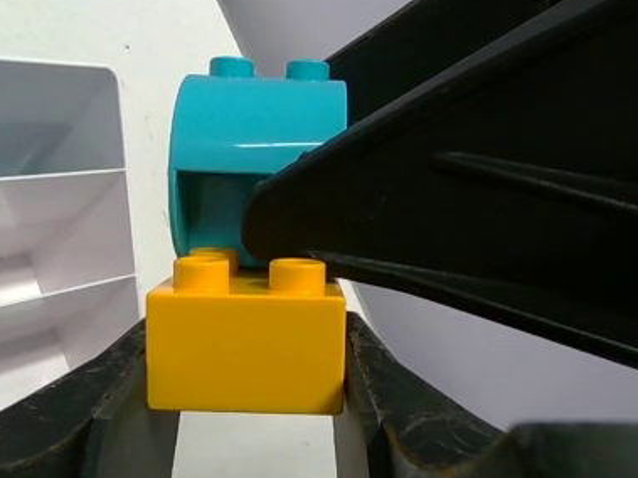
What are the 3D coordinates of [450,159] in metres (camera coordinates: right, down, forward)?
(0.021, -0.013, 0.108)

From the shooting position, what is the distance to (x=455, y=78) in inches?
4.04

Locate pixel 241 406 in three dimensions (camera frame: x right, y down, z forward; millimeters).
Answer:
(-13, 28, 108)

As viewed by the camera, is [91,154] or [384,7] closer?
[91,154]

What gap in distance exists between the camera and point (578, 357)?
588 mm

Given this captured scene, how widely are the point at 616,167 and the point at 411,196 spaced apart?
3.2 cm

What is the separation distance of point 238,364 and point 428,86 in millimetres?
54

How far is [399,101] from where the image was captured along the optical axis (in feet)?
0.35

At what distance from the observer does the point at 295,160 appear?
113 millimetres

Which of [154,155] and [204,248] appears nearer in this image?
[204,248]

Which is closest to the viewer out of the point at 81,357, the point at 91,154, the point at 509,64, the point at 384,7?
the point at 509,64

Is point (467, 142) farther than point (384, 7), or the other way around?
point (384, 7)

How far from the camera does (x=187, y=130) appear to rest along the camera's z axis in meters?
0.12

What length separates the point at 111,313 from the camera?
1.156 feet

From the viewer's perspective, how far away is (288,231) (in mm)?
115

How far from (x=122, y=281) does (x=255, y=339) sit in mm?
246

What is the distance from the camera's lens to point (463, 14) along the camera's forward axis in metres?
0.17

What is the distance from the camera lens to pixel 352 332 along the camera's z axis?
0.12m

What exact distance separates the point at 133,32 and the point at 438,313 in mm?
382

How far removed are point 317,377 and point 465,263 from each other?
1.26 inches

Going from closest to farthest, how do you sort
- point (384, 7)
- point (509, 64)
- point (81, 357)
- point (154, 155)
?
1. point (509, 64)
2. point (81, 357)
3. point (154, 155)
4. point (384, 7)

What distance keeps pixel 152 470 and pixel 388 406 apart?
4.4cm

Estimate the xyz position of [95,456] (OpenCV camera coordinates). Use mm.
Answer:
(-26, 25, 75)
